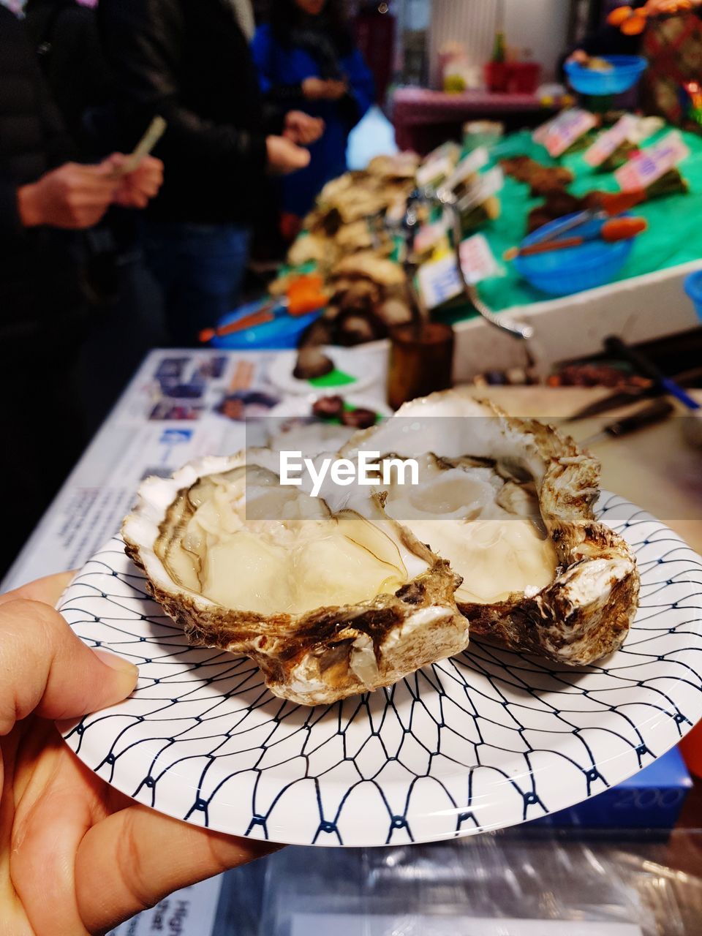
physical length of the oyster on half shell located at (291,578) (inches): 5.1
est. length of the rough oyster shell located at (305,635) (inches): 4.3
the rough oyster shell located at (305,635) - width (inches): 2.7
